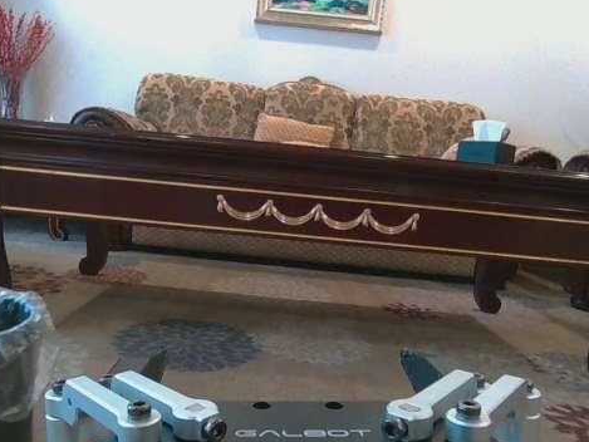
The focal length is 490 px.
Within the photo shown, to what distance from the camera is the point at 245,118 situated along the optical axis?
114.05 inches

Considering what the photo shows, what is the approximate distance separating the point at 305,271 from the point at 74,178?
4.591 feet

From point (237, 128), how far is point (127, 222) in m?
1.87

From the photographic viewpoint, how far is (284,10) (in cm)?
314.7

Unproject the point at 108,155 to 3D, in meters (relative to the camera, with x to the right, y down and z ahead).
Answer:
(-0.414, -0.147, 1.076)

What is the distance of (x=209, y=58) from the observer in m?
3.15

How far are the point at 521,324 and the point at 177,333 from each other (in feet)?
3.99

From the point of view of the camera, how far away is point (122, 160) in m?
1.08

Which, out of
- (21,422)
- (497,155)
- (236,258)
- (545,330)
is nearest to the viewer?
(21,422)

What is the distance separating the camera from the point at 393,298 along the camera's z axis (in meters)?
1.96

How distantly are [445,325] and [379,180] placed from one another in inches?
30.34

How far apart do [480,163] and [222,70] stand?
93.60 inches

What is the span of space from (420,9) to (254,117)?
1.27 meters

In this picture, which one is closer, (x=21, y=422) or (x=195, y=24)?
(x=21, y=422)

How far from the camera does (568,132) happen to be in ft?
10.77

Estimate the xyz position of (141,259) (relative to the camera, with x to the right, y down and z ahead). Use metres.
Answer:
(-0.696, 0.173, 2.185)

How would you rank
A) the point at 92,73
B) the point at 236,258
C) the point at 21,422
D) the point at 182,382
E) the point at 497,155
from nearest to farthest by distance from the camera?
the point at 21,422 < the point at 182,382 < the point at 497,155 < the point at 236,258 < the point at 92,73

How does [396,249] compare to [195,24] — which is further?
[195,24]

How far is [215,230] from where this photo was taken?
1109 millimetres

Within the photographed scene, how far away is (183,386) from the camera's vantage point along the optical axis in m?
0.99

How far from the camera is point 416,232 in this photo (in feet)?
3.74

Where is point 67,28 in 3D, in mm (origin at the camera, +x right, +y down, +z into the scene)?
(-1453, -1234, 3093)

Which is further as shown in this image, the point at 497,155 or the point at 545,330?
the point at 545,330
